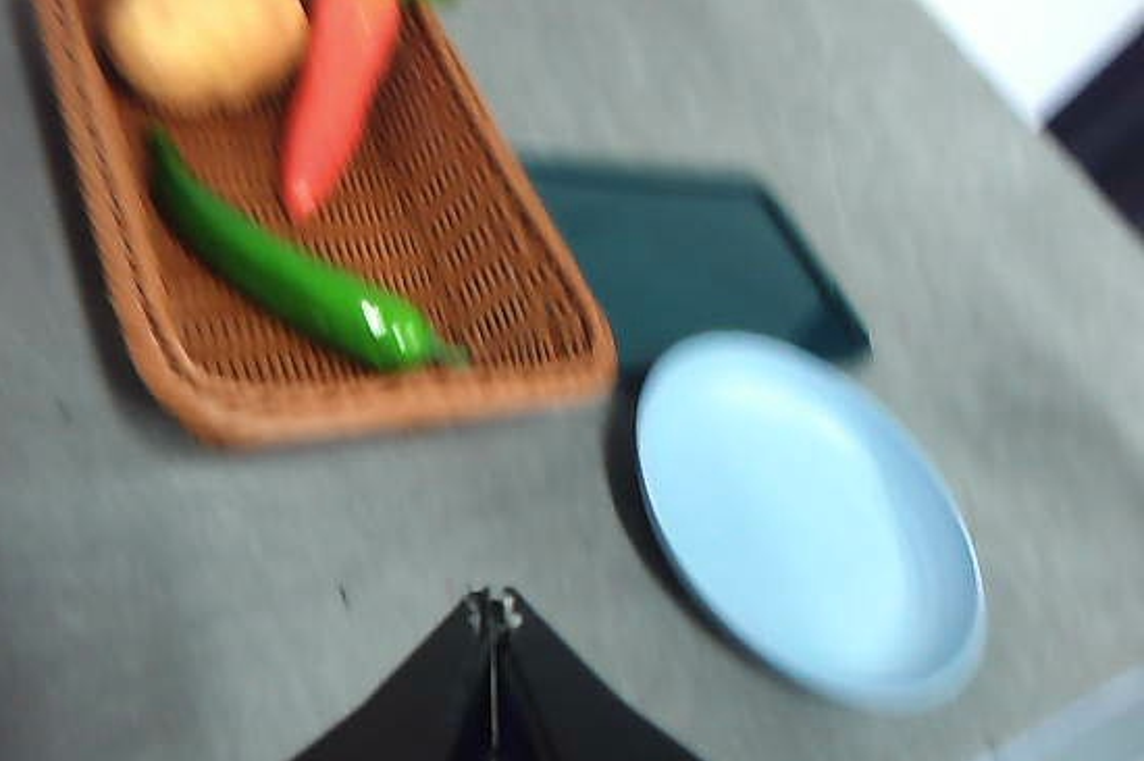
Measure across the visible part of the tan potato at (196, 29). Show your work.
Actual size: about 8.6 cm
Edge pixels: (105, 29), (306, 29)
Size in the image = 306 - 105 = 201 px
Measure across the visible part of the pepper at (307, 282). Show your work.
Actual size: about 14.0 cm
Edge pixels: (152, 174), (425, 365)
Size in the image = sqrt((425 - 152)^2 + (365 - 174)^2) = 333 px
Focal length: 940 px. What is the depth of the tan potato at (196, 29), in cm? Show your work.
Distance = focal length * actual size / size in the image = 940 * 8.6 / 201 = 40.2 cm
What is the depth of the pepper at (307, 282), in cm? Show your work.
Distance = focal length * actual size / size in the image = 940 * 14.0 / 333 = 39.5 cm
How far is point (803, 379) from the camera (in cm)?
52.4
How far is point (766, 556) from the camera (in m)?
0.45
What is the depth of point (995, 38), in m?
1.14
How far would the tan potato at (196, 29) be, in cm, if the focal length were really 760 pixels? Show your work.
Distance = focal length * actual size / size in the image = 760 * 8.6 / 201 = 32.5 cm
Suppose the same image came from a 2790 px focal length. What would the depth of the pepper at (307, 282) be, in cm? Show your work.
Distance = focal length * actual size / size in the image = 2790 * 14.0 / 333 = 117.3 cm
